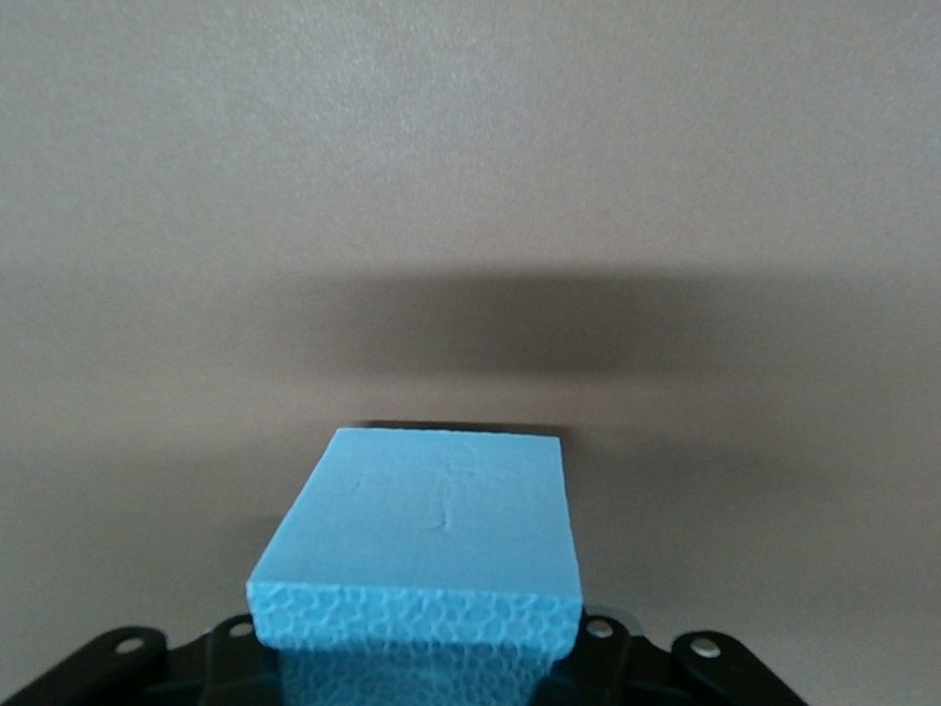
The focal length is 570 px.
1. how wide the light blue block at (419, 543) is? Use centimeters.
5.9 centimeters
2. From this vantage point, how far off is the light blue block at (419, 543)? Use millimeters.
112 millimeters
